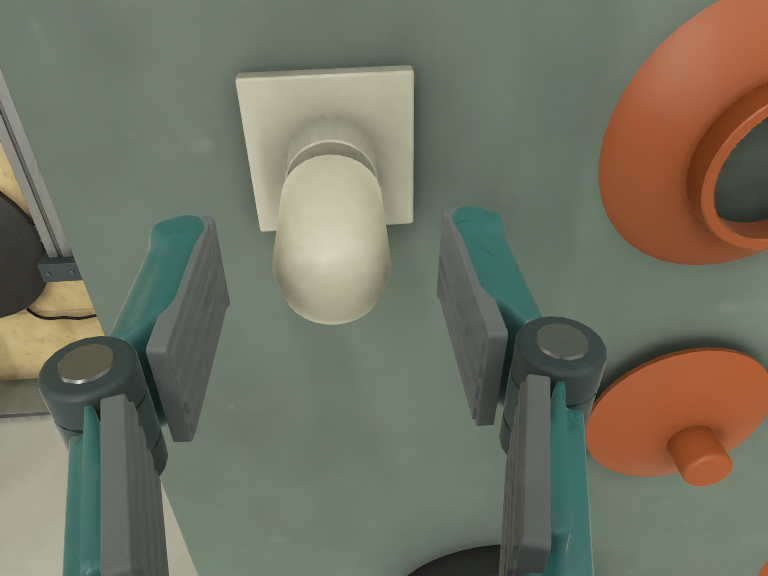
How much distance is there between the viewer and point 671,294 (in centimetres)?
23.8

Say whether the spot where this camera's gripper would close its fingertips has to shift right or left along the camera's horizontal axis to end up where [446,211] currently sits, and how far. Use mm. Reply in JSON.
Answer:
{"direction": "right", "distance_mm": 25}

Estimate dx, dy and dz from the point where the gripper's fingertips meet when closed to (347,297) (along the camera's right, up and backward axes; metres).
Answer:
(0.003, -0.002, 0.003)

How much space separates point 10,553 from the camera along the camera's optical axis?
1.02m

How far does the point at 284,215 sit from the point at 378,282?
0.03 meters

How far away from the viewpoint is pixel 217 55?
6.84 inches

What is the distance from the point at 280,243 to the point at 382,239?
0.02m

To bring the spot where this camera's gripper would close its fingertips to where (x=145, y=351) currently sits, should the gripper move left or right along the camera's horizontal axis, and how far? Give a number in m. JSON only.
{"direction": "left", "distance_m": 0.031}

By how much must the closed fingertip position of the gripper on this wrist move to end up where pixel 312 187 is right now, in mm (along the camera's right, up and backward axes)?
(-5, 24, -10)

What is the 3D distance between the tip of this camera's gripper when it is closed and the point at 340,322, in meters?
0.01

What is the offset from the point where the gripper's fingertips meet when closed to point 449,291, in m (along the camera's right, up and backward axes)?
(0.026, -0.001, -0.001)

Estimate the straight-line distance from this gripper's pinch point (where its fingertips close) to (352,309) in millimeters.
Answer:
6

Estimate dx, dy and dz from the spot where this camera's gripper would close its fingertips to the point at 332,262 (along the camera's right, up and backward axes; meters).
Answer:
(0.001, 0.006, 0.006)

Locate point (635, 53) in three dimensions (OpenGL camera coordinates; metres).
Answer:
(0.073, 0.068, -0.182)

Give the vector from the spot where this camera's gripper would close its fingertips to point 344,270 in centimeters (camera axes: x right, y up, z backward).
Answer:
(0.3, 0.4, 0.6)

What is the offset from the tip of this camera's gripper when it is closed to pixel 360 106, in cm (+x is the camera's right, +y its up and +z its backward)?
(0.5, 5.2, -4.3)

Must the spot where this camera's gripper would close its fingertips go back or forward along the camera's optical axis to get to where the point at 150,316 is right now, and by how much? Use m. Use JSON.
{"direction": "back", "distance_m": 0.027}

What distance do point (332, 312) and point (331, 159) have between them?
1.69 inches

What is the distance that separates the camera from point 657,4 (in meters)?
0.17

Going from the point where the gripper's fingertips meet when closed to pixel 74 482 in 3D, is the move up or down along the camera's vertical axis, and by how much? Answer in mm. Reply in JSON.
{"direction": "down", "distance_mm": 28}
